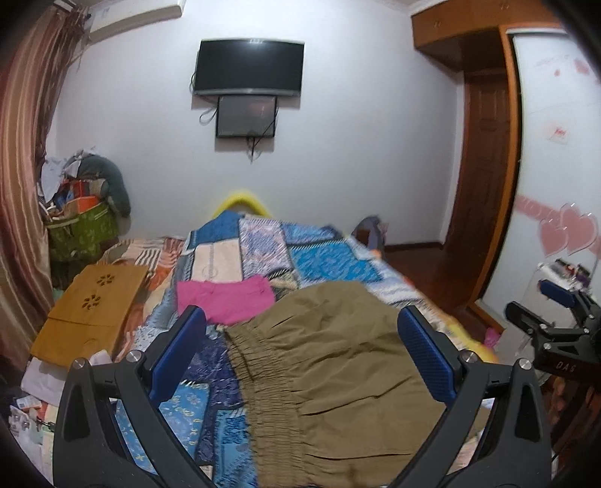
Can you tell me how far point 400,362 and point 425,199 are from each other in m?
2.13

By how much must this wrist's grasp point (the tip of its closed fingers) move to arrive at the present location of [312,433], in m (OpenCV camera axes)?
(0.013, 0.190, 0.071)

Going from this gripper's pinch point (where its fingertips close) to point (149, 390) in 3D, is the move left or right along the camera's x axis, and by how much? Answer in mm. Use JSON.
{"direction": "left", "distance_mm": 57}

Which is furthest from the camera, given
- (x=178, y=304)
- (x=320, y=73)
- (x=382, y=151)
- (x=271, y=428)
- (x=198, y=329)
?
(x=382, y=151)

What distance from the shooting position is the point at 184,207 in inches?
59.95

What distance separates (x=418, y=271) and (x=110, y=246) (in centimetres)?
249.9

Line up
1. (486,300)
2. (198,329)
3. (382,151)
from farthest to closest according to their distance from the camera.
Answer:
(382,151) → (486,300) → (198,329)

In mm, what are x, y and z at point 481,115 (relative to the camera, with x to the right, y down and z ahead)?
(1750, -1234, 1480)

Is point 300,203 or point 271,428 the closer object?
point 271,428

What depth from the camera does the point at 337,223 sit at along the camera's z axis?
1.91 meters

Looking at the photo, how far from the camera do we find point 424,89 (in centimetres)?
159.6

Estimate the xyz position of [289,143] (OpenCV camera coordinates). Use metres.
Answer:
(-0.093, -0.709, 1.548)

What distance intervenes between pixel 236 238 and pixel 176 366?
76.6 centimetres

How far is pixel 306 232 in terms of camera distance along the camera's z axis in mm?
933

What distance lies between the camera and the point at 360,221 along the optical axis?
6.431 feet

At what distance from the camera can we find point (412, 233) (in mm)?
2201

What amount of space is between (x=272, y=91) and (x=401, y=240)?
5.886 feet

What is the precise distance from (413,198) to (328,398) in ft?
7.07

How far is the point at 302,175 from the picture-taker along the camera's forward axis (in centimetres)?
167.3

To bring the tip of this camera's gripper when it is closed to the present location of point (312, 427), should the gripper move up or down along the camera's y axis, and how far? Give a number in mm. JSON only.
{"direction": "down", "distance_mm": 186}

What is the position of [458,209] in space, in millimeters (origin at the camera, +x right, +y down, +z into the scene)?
(1646, -344, 2020)

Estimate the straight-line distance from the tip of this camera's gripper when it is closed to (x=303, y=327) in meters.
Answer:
0.29

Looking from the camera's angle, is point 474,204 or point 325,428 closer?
point 325,428

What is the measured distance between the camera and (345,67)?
1389mm

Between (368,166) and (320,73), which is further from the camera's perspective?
(368,166)

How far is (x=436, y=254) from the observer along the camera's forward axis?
85.61 inches

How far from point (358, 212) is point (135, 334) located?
1.82m
